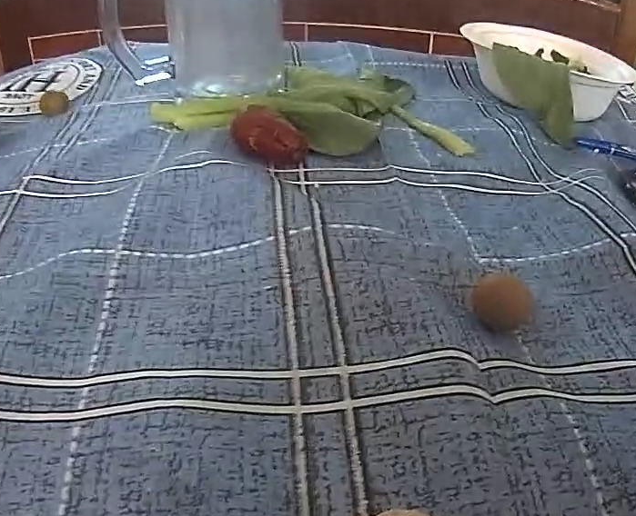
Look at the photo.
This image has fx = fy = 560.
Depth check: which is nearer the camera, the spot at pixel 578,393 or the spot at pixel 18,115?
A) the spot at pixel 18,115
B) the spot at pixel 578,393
B
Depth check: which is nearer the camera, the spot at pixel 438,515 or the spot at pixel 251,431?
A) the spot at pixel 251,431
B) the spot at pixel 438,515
B
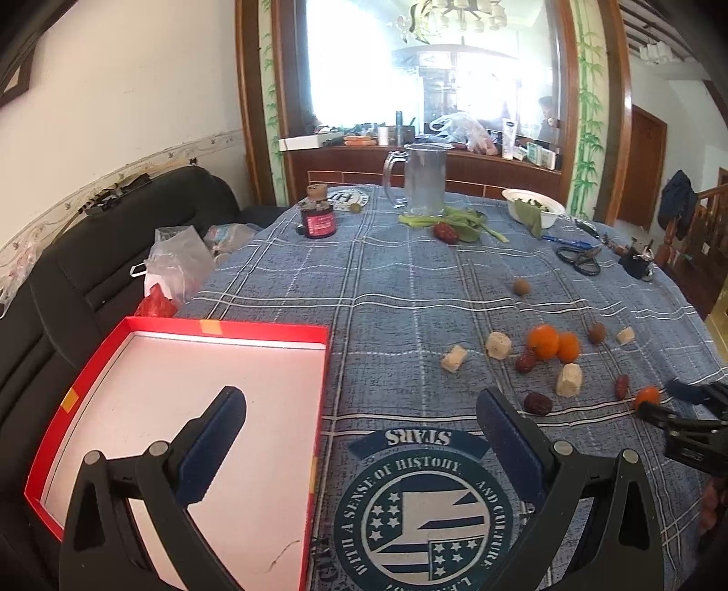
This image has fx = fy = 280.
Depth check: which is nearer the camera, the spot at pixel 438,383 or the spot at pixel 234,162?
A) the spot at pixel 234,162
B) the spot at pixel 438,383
B
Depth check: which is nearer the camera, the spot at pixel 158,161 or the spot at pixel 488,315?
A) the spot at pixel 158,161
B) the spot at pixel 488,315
B
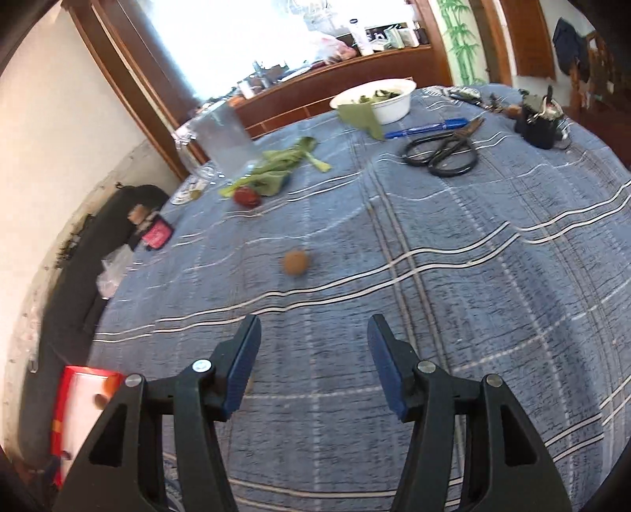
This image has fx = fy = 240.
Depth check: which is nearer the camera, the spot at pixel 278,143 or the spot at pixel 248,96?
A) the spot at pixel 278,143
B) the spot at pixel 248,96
A
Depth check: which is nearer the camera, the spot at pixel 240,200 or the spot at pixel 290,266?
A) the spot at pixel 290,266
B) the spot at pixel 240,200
A
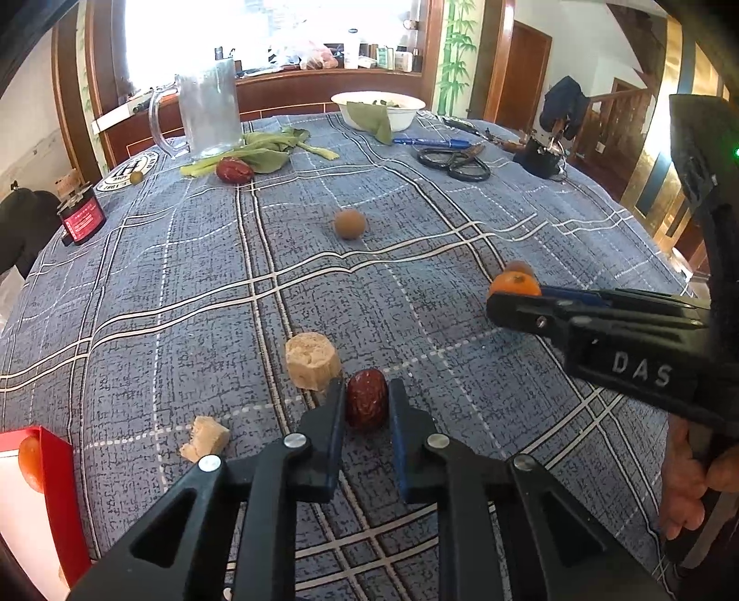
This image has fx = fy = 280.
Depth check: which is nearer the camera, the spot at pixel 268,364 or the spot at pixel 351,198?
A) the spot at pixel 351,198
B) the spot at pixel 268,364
B
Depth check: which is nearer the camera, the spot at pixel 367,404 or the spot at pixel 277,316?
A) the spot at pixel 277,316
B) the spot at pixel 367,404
B
